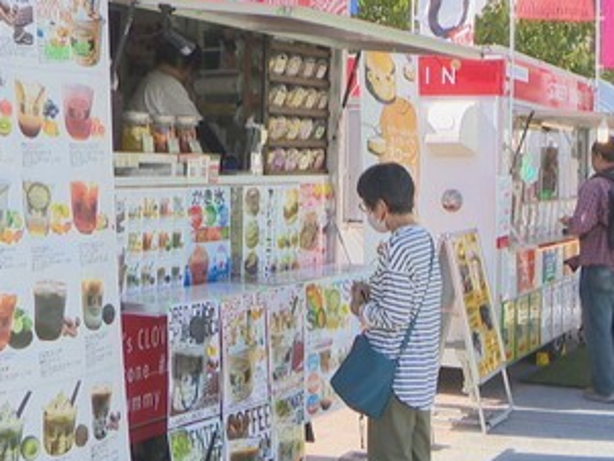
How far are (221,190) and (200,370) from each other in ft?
4.36

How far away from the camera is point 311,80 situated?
6779 mm

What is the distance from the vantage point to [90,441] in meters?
3.91

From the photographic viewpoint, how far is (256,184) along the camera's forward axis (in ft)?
18.8

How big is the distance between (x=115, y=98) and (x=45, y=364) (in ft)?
7.97

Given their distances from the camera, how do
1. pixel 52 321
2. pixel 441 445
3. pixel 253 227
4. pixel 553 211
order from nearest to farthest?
1. pixel 52 321
2. pixel 253 227
3. pixel 441 445
4. pixel 553 211

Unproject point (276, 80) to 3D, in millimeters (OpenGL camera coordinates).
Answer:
(-191, 947, -6459)

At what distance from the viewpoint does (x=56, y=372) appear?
3.77 meters

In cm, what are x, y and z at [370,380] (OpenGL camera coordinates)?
(28, -66, -452)

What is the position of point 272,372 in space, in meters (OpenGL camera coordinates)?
(-0.16, -0.68, -4.95)

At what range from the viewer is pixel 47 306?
3.73 m

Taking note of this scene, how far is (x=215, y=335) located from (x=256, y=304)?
13.8 inches

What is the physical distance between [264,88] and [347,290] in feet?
4.69

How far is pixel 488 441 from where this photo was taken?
6.93 meters

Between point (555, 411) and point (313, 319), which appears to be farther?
point (555, 411)

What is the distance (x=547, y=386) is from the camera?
8.66m

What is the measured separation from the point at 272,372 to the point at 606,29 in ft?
26.2

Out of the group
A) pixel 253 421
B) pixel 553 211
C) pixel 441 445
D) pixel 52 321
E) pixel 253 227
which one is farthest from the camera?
pixel 553 211

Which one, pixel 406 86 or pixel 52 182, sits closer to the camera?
pixel 52 182

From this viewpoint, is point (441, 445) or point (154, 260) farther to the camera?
point (441, 445)

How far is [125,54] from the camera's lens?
6102 millimetres

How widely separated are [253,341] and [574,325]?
6.17m

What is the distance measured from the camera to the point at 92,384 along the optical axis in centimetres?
393
